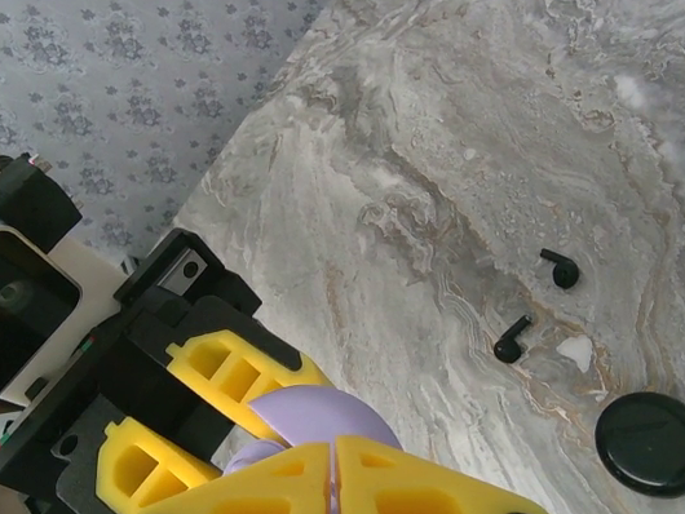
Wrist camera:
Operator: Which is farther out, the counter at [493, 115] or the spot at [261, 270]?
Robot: the spot at [261, 270]
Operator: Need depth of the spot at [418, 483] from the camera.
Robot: 7.1 cm
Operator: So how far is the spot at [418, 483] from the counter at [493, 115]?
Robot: 38.4 cm
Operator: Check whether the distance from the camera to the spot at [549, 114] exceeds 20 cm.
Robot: yes
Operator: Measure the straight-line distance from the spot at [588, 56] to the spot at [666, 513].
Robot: 30.0 cm
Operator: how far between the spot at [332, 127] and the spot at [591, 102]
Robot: 26.1 cm
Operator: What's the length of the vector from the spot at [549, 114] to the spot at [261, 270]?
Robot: 30.1 cm
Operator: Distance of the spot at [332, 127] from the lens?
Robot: 54.1 cm
